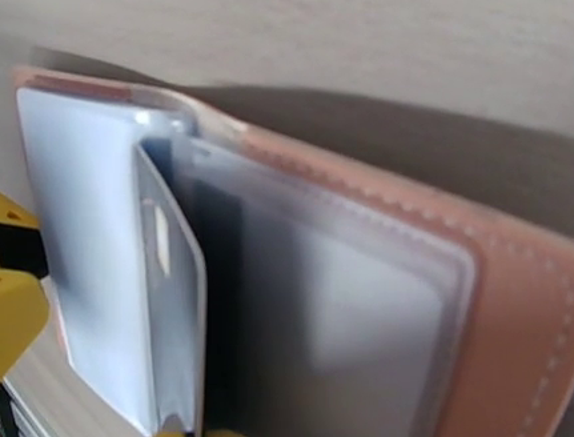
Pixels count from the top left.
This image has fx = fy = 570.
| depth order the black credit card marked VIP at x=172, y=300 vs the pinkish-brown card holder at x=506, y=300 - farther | The black credit card marked VIP. |
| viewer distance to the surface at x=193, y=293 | 9 centimeters. |
